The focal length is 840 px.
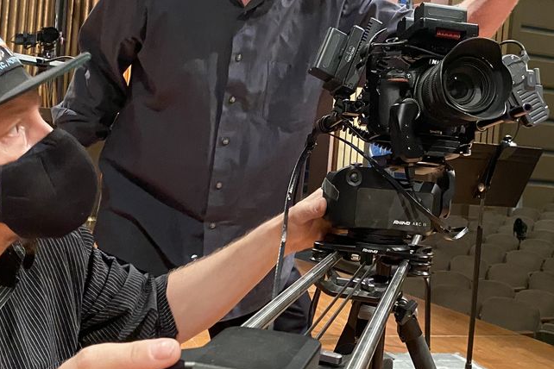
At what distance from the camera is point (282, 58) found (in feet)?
5.41

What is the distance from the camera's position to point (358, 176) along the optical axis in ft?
3.74

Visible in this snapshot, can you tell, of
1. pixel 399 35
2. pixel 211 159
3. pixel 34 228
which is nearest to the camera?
pixel 34 228

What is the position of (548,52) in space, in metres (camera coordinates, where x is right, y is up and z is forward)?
(3.69, 1.79, 11.14)

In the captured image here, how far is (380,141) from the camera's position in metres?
1.22

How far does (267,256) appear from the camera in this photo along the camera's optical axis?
1.29 m

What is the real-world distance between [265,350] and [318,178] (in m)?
7.33

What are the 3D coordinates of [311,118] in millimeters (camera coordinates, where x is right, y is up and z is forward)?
(69, 134, 1683)

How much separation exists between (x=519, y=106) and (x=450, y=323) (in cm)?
405

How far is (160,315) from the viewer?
1.33 m

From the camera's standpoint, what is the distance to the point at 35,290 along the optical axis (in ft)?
3.89

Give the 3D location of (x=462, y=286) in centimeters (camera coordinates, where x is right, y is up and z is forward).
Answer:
(125, -68, 562)

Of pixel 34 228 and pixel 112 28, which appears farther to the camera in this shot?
pixel 112 28

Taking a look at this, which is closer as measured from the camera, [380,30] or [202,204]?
[380,30]

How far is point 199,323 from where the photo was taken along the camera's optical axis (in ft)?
4.38

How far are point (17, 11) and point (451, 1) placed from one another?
19.2 ft

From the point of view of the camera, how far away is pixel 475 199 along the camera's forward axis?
3.55 metres

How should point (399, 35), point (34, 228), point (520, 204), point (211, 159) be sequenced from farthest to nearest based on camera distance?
point (520, 204) > point (211, 159) > point (399, 35) > point (34, 228)

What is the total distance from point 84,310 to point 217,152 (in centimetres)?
45

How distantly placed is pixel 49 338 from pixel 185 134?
1.86 feet

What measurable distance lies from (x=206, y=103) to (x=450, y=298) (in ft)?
13.9

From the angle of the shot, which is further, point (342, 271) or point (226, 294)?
point (342, 271)

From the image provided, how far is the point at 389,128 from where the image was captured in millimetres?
1173
